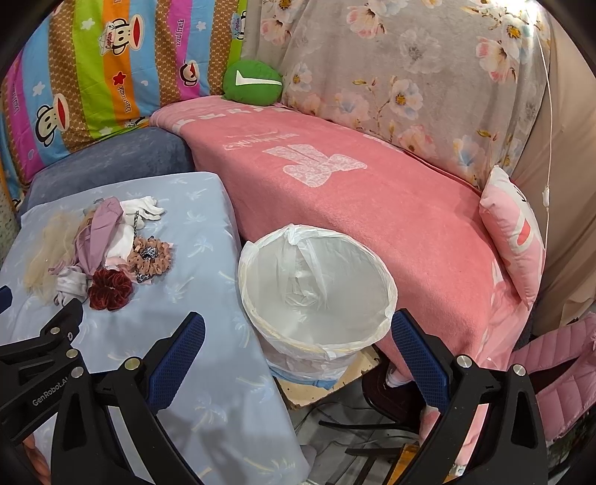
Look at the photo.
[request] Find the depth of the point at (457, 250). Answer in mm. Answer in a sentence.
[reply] From the look of it, the point at (457, 250) is 430 millimetres from the camera.
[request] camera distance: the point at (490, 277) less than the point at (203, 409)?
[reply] no
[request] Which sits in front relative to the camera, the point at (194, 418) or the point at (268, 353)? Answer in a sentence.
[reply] The point at (194, 418) and the point at (268, 353) differ in depth, and the closer of them is the point at (194, 418).
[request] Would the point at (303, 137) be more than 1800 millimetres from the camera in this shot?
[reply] no
